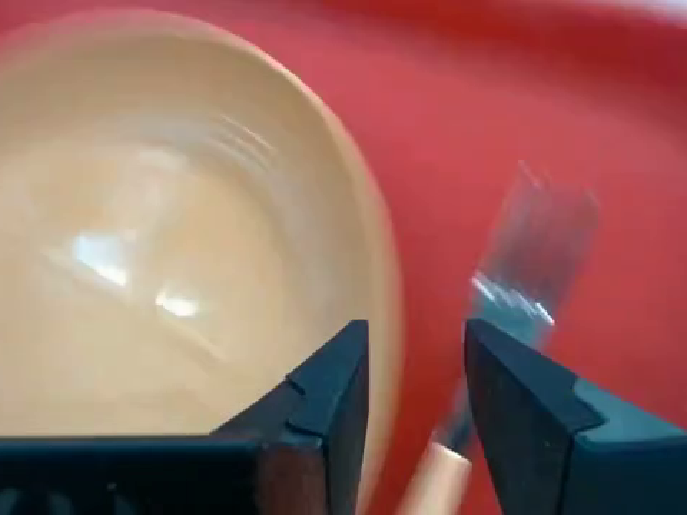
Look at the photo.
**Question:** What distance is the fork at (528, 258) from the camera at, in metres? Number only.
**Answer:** 0.164

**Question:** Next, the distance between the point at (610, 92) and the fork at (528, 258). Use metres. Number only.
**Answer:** 0.071

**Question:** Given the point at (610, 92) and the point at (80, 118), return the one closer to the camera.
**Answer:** point at (610, 92)

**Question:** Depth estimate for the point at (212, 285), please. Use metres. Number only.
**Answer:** 0.192

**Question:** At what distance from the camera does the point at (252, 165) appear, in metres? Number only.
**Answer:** 0.193

